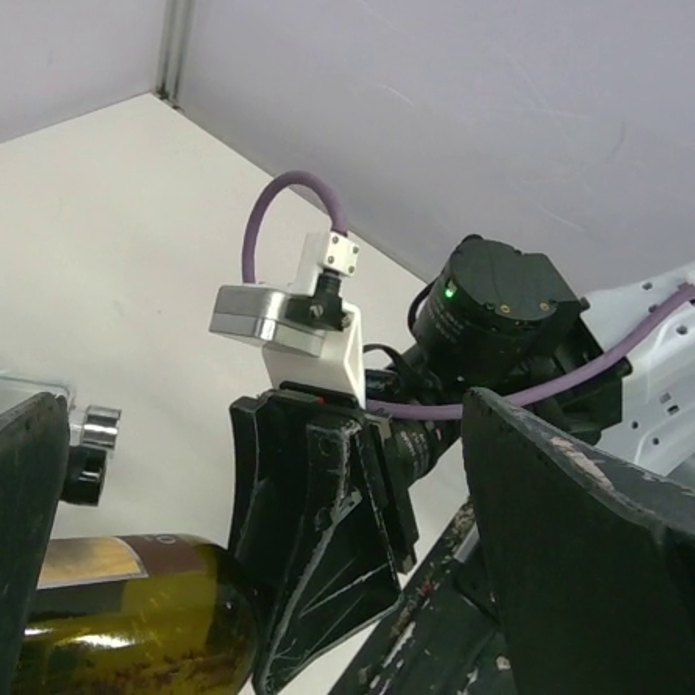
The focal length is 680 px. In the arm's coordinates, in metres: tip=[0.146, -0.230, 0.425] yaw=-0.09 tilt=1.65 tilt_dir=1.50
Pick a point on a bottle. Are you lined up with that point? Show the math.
Bottle: pixel (142, 625)
Where the gripper would land if it went straight down: below the image
Gap right in the image ≈ -0.014 m
Gap up in the image ≈ -0.002 m
Image right, in the arm's axes = (cos(yaw), sin(yaw)) = (cos(-0.09), sin(-0.09)) = (0.996, -0.090)
Image up, in the arm's axes = (-sin(yaw), cos(yaw)) = (0.090, 0.996)
Move = gap right × image right + gap up × image up = -0.014 × (0.996, -0.090) + (-0.002) × (0.090, 0.996) = (-0.014, -0.001) m
New position = tip + move = (0.146, -0.230) + (-0.014, -0.001) = (0.132, -0.231) m
Distance to move = √((-0.014)² + (-0.001)²) = 0.014 m
Lined up (within 0.02 m)? 0.014 < 0.02, so yes
